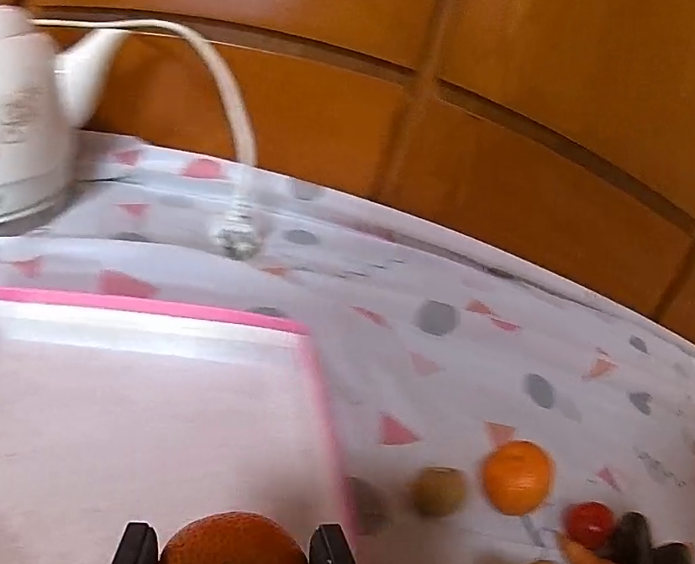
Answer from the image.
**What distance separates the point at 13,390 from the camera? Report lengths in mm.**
approximately 198 mm

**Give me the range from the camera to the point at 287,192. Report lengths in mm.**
approximately 447 mm

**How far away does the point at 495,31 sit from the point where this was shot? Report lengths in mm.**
approximately 425 mm

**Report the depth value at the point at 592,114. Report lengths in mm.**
approximately 461 mm

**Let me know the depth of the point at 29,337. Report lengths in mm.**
approximately 229 mm

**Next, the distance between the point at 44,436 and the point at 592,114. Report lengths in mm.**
approximately 526 mm

